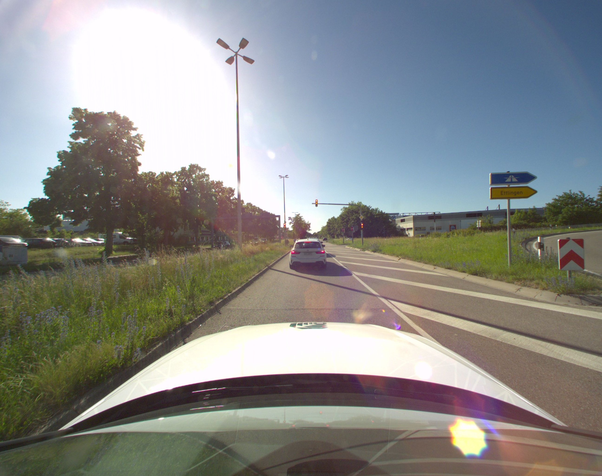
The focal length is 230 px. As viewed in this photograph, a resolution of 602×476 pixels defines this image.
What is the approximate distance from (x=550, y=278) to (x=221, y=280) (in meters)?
8.76

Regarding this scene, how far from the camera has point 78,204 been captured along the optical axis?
21.9m

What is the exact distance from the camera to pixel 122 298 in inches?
149

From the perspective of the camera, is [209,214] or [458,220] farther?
[458,220]

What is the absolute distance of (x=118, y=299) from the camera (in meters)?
3.70

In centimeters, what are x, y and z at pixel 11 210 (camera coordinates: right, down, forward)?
(-9191, -801, 7034)

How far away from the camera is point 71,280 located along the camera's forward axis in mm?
4286

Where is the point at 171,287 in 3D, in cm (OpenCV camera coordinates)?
(-302, 112, 509)

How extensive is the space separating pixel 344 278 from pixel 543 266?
6.04 m

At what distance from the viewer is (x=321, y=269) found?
10.6m

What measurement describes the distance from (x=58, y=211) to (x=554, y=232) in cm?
5390

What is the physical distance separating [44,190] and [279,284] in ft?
102

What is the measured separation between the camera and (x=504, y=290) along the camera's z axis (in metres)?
6.22

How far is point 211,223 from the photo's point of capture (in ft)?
144

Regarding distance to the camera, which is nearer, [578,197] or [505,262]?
[505,262]

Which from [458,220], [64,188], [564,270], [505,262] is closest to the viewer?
[564,270]

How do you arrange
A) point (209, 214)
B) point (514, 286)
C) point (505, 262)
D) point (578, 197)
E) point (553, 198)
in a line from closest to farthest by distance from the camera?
point (514, 286)
point (505, 262)
point (209, 214)
point (578, 197)
point (553, 198)

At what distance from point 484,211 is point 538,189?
259 feet

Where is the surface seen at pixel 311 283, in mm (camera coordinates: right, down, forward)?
(196, 1542, 7498)

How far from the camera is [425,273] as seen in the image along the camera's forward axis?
8979 millimetres

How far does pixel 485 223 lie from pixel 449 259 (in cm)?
5905

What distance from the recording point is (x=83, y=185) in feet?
70.5

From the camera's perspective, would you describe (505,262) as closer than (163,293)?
No
